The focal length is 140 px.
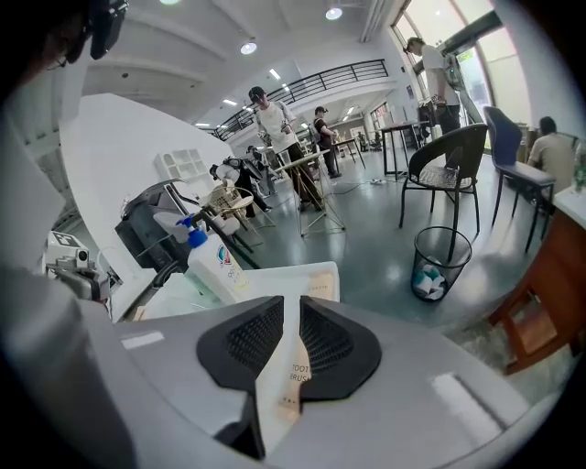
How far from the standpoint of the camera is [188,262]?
183mm

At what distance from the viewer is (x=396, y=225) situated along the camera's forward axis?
0.954m

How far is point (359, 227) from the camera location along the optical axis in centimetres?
112.9

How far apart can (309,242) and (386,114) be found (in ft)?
18.381

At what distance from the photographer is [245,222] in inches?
93.41

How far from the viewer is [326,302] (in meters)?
0.087

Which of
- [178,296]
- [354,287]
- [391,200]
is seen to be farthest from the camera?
[391,200]

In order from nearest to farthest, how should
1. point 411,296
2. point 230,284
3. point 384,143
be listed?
point 230,284 < point 411,296 < point 384,143

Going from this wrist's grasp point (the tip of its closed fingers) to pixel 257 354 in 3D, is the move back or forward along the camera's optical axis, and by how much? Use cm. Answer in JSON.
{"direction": "back", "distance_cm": 4.1}

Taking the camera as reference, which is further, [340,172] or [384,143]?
[340,172]

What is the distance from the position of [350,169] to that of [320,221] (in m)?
2.259

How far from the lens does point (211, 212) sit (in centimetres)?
113.5

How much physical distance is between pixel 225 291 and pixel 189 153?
3592 mm

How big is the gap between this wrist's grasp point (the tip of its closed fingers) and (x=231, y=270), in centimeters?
16.1

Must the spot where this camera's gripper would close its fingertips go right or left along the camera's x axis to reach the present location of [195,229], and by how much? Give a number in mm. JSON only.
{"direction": "left", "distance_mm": 153}

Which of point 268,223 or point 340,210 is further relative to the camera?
point 268,223

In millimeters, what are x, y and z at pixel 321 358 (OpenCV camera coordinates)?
(19, 82, 69)

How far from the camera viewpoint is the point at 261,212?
2.537 metres

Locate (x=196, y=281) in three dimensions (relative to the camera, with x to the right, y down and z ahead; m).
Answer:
(-0.206, 0.110, 0.253)

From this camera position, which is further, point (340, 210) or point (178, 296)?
point (340, 210)

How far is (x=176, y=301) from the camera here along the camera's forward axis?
0.349 metres

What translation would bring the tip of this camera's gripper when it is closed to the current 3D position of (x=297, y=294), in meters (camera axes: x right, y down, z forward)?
(0.015, 0.060, 0.126)

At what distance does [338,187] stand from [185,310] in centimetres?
232.3

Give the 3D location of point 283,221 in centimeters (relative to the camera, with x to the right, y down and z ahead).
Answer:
(-12.3, -12.4, 183.7)

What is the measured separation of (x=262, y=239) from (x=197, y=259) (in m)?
1.465

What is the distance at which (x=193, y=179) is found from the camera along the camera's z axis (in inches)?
96.96

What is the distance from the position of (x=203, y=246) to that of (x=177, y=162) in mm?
3191
